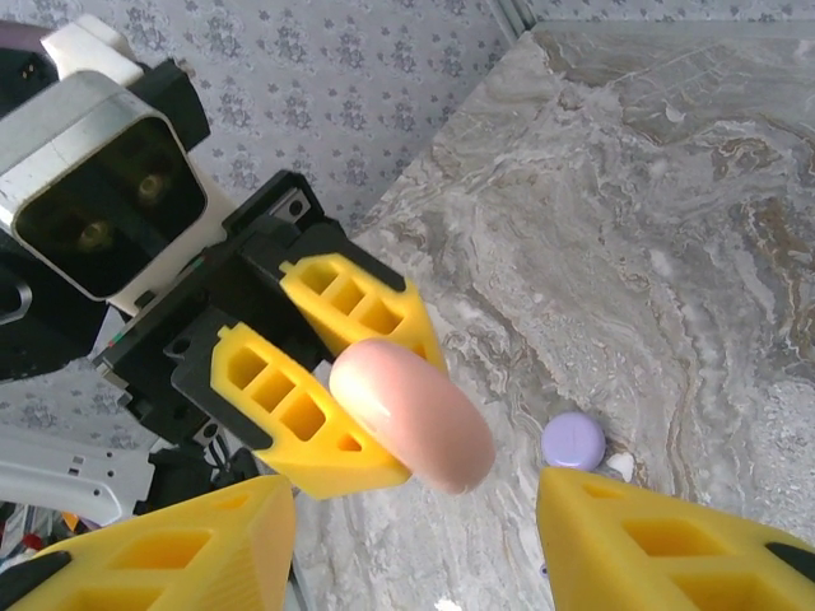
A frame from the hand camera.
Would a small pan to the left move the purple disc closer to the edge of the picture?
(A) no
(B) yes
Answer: (B)
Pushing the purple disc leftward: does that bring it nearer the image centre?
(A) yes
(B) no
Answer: (A)
